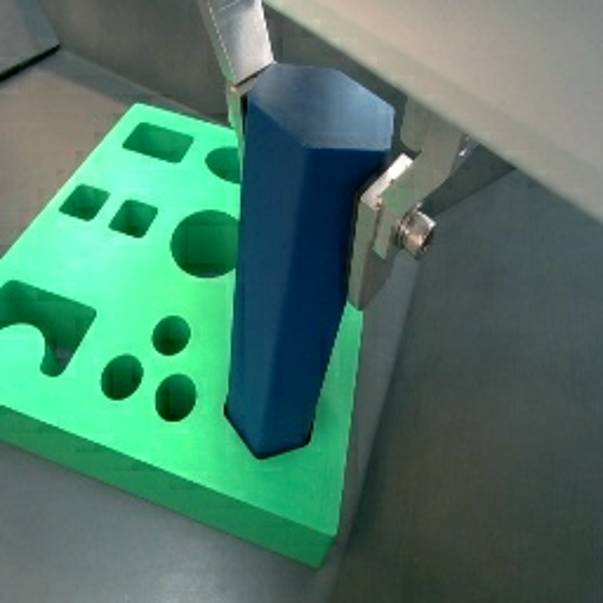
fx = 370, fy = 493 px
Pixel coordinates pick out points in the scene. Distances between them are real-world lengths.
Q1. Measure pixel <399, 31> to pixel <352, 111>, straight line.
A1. 6.0 cm

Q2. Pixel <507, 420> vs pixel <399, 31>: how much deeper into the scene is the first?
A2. 12.3 cm

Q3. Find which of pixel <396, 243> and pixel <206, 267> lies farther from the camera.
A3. Pixel <206, 267>

